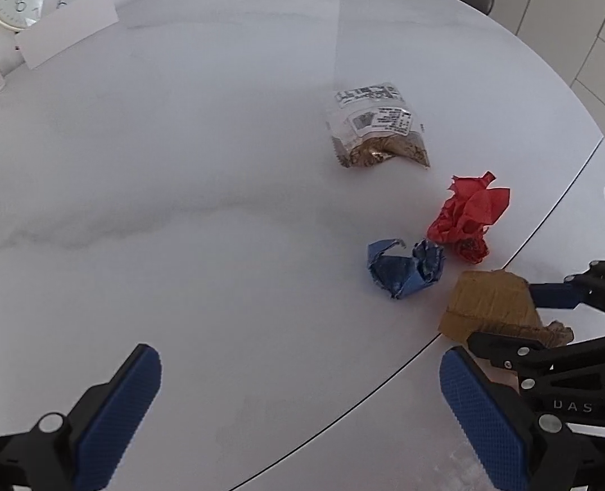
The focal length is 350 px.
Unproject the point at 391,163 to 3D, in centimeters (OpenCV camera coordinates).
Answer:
(8.0, -7.5, 30.0)

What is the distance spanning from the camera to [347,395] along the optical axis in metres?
0.209

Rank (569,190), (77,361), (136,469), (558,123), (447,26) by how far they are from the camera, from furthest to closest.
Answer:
(447,26) > (558,123) > (569,190) > (77,361) > (136,469)

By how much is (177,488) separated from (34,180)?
0.340 meters

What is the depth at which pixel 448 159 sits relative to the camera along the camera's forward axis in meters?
0.305

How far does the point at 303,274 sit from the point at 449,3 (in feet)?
2.114

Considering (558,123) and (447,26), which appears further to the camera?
(447,26)

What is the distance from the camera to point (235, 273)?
0.248m

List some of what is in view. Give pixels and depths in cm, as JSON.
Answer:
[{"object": "round white table", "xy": [138, 230], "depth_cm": 26.4}, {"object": "snack wrapper", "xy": [379, 126], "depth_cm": 27.6}, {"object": "white card", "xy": [67, 33], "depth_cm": 42.3}, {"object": "crumpled blue paper", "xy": [405, 266], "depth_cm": 22.0}, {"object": "crumpled red paper", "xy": [469, 216], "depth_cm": 22.4}]

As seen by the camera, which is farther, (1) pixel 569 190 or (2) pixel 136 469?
(1) pixel 569 190

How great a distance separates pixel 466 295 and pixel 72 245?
0.315 m

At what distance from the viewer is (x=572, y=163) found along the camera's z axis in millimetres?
319

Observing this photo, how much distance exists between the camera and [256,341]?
225mm

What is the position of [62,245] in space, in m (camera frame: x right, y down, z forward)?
(-0.216, -0.002, 0.256)

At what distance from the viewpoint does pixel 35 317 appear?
8.83 inches

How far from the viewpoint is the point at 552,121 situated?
354 millimetres

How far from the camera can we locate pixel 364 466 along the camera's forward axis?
0.612ft

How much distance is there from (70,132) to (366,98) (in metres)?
0.335
